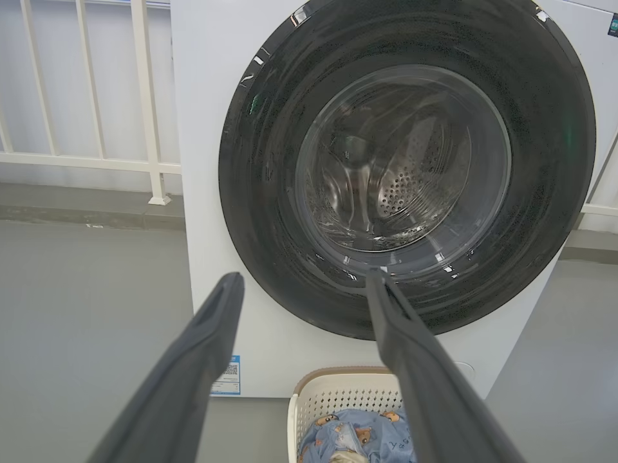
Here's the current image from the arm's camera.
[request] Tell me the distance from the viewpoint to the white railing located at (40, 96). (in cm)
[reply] Looking through the camera, the white railing located at (40, 96) is about 97.4 centimeters away.
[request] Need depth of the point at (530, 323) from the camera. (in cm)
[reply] Measured from the camera, the point at (530, 323) is 87.5 centimeters away.
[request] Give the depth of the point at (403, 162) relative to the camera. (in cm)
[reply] The camera is separated from the point at (403, 162) by 42.9 centimeters.
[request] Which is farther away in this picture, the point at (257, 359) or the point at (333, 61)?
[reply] Between the point at (257, 359) and the point at (333, 61), the one lying at greater depth is the point at (257, 359).
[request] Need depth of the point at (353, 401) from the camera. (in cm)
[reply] The point at (353, 401) appears at a camera distance of 54.2 centimeters.
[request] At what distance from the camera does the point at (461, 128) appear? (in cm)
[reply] The depth of the point at (461, 128) is 39.3 centimeters.
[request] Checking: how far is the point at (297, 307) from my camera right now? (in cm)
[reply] From where the picture was taken, the point at (297, 307) is about 45.2 centimeters away.
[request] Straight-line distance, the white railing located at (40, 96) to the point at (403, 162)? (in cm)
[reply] The distance of the white railing located at (40, 96) from the point at (403, 162) is about 116.7 centimeters.
